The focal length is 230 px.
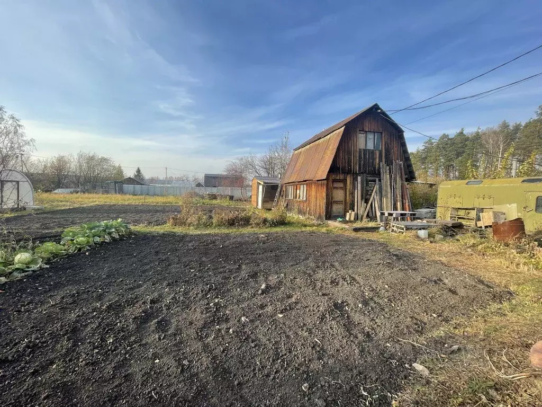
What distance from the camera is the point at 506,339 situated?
2.53 m

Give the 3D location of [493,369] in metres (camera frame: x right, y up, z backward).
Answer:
(1.96, -1.47, -2.06)

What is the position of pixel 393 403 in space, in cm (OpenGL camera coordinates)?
(98, -160, -187)

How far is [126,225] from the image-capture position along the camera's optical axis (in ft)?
28.7

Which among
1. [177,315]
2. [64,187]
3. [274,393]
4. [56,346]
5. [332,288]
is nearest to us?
[274,393]

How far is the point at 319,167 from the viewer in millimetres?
13641

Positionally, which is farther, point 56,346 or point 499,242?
point 499,242

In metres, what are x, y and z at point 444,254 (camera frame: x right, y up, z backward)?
(4.94, -1.44, -6.64)

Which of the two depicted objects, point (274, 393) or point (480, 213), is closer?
point (274, 393)

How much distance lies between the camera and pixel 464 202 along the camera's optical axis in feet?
30.4

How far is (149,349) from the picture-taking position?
2432 mm

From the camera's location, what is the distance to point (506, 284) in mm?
4379

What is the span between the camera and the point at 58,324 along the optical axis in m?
2.82

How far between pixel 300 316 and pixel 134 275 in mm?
3343

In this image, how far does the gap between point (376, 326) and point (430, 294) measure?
171cm

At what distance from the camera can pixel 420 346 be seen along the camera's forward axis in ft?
8.48

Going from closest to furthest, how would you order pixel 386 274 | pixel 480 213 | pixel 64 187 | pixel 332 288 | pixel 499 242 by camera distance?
pixel 332 288 < pixel 386 274 < pixel 499 242 < pixel 480 213 < pixel 64 187

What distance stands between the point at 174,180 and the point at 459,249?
59.5 metres

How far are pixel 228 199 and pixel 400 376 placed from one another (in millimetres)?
30237

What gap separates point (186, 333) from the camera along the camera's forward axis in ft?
8.98

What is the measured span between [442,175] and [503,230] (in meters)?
39.1

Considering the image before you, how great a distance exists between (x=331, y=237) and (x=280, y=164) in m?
32.5

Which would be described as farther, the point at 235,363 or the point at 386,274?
the point at 386,274
